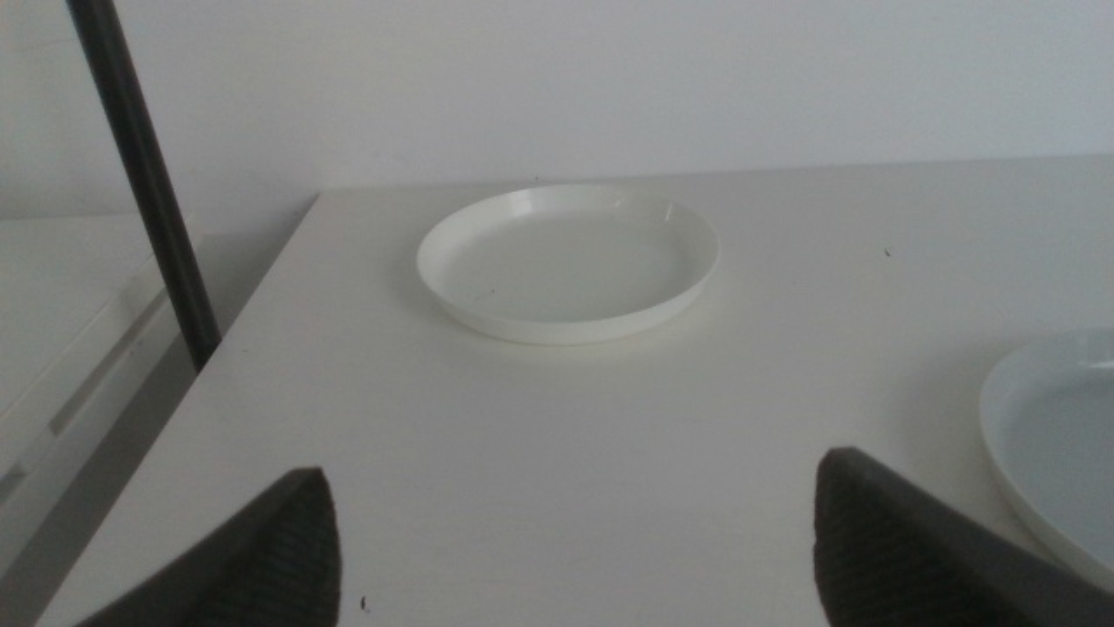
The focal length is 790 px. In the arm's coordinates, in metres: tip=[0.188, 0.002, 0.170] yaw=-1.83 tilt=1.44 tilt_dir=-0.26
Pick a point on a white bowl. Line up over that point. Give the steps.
White bowl: pixel (570, 262)
Where the gripper would land: below the image
Error right in the image ≈ 0.003 m
Error up in the image ≈ 0.375 m
Image right, in the arm's axes = (cos(yaw), sin(yaw)) = (cos(-1.83), sin(-1.83)) = (-0.256, -0.967)
Image up, in the arm's axes = (-sin(yaw), cos(yaw)) = (0.967, -0.256)
Move = error right × image right + error up × image up = 0.003 × (-0.256, -0.967) + 0.375 × (0.967, -0.256) = (0.362, -0.099) m
Goal = tip + move = (0.188, 0.002) + (0.362, -0.099) = (0.550, -0.097) m
Distance to move = √(0.362² + (-0.099)²) = 0.375 m
Lined up to begin with (within 0.02 m)? 0.375 ≥ 0.02, so no
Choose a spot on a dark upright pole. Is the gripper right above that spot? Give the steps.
Dark upright pole: pixel (150, 175)
Where the gripper would land: below the image
Error right in the image ≈ -0.209 m
Error up in the image ≈ 0.300 m
Image right, in the arm's axes = (cos(yaw), sin(yaw)) = (cos(-1.83), sin(-1.83)) = (-0.256, -0.967)
Image up, in the arm's axes = (-sin(yaw), cos(yaw)) = (0.967, -0.256)
Move = error right × image right + error up × image up = -0.209 × (-0.256, -0.967) + 0.300 × (0.967, -0.256) = (0.344, 0.125) m
Goal = tip + move = (0.188, 0.002) + (0.344, 0.125) = (0.532, 0.127) m
Distance to move = √(0.344² + 0.125²) = 0.366 m
Lined up (within 0.02 m)? 0.366 ≥ 0.02, so no
